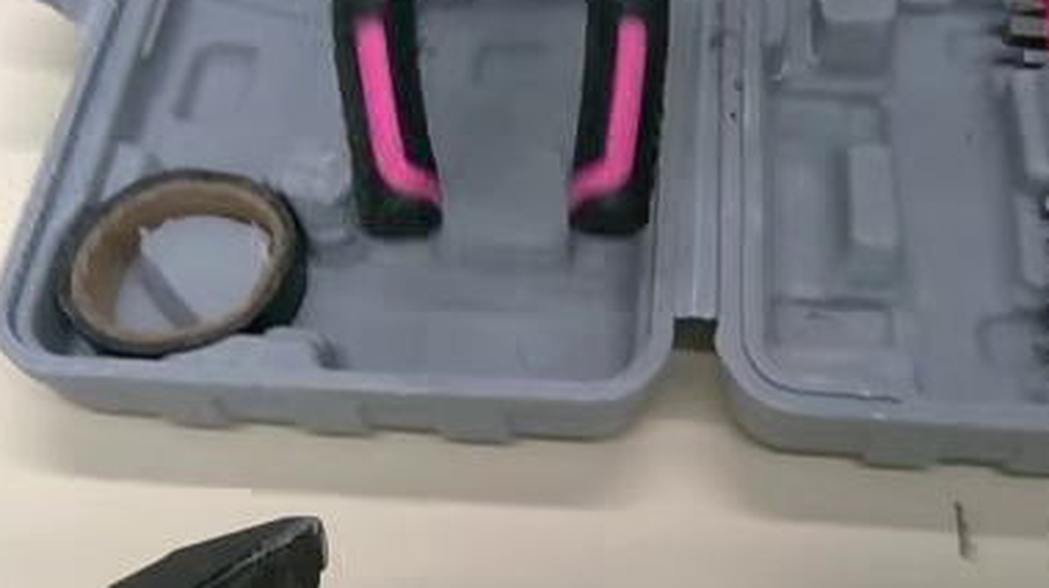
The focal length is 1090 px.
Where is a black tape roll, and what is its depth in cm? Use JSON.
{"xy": [111, 230], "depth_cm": 20.3}
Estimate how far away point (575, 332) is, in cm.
20.3
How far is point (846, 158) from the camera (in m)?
0.219
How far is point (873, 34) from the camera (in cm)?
22.6
